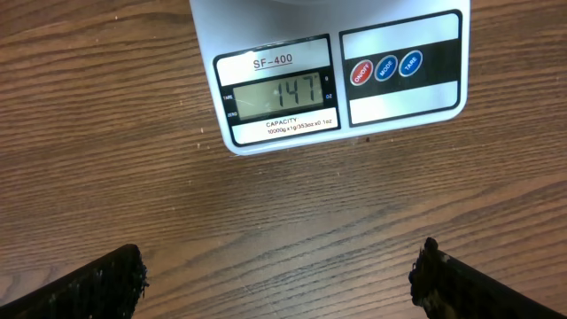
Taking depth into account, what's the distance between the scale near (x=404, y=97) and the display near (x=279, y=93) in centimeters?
About 7.6 cm
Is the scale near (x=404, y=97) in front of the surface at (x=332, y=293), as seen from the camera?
Yes
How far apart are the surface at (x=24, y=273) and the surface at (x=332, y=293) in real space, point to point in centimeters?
About 24.0 cm
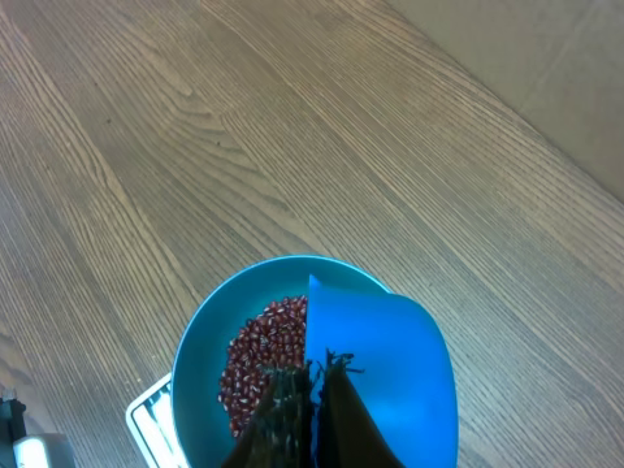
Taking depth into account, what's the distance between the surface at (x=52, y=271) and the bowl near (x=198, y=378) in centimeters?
About 22.3 cm
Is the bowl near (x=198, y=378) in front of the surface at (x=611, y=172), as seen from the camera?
Yes
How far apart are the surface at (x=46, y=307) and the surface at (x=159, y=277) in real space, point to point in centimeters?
About 11.2 cm
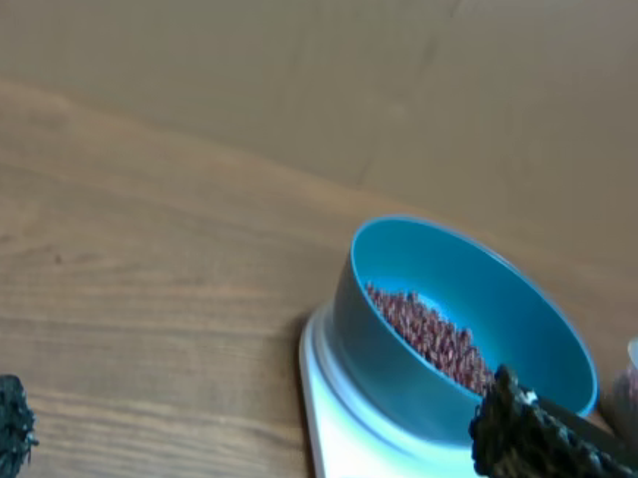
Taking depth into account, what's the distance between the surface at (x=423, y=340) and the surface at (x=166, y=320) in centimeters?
About 18.0 cm
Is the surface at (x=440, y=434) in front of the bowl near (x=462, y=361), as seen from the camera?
Yes
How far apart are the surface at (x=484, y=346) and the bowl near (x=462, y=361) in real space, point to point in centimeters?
About 4.1 cm
